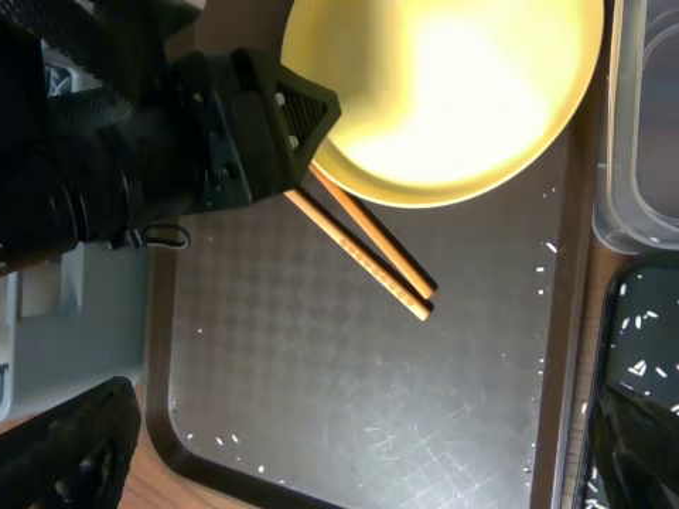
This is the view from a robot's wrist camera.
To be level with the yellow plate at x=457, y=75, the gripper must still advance 0.22 m.
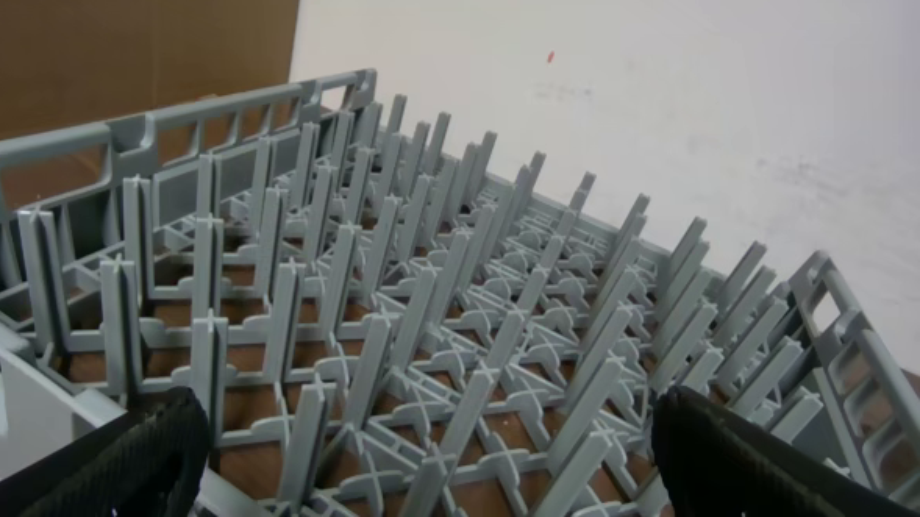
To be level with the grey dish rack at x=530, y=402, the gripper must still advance 0.16 m.
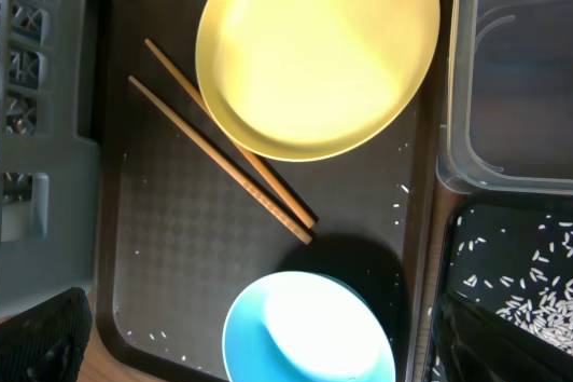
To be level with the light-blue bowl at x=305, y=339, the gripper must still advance 0.13 m.
